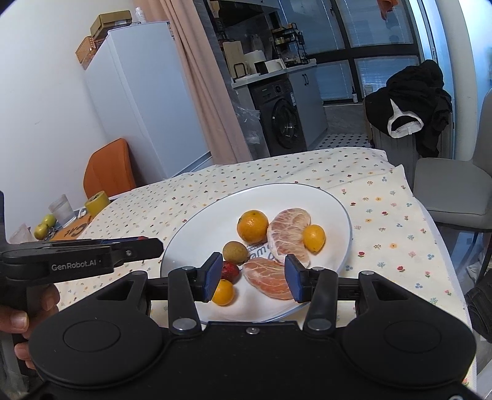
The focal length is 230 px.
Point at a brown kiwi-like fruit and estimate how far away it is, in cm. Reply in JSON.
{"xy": [235, 251], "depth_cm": 23.9}
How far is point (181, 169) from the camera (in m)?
1.156
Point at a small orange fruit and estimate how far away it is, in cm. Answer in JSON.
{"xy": [223, 292], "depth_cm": 19.8}
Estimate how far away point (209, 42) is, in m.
1.079
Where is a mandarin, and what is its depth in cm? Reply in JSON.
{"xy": [253, 226], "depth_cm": 25.4}
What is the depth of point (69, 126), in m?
1.027
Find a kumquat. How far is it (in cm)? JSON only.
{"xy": [314, 238], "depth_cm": 22.2}
